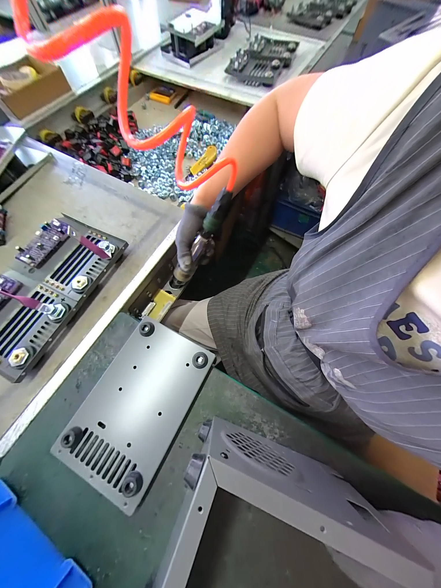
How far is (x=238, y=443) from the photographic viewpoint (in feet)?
0.707

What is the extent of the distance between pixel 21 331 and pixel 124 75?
1.375 feet

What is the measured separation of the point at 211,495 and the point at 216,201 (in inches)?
13.53

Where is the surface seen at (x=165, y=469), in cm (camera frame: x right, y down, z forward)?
(-8.0, 25.7, 27.3)

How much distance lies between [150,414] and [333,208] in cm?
38.6

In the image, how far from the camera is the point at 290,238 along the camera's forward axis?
119.3cm

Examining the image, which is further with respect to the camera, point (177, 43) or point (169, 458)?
point (177, 43)

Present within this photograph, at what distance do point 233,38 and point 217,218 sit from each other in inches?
47.70

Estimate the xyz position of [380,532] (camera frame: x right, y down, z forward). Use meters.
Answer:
(0.133, 0.198, 0.154)

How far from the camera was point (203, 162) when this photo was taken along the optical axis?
0.599 m

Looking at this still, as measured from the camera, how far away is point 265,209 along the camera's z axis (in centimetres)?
110.4

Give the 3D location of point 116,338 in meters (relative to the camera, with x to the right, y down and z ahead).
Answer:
(-0.192, 0.083, 0.344)

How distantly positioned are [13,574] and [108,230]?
19.99 inches

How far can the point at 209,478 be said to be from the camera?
155 mm

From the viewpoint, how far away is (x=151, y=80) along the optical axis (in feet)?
2.420

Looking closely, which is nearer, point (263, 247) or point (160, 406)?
point (160, 406)

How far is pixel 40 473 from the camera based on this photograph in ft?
0.888

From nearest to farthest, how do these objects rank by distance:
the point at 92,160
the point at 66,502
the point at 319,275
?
the point at 319,275, the point at 66,502, the point at 92,160

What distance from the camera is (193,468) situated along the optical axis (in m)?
0.168

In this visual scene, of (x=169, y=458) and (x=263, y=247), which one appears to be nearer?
(x=169, y=458)

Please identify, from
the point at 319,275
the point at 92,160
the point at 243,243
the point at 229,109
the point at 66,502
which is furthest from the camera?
the point at 243,243

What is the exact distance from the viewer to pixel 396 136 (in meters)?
0.146

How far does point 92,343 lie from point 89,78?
1.035 m
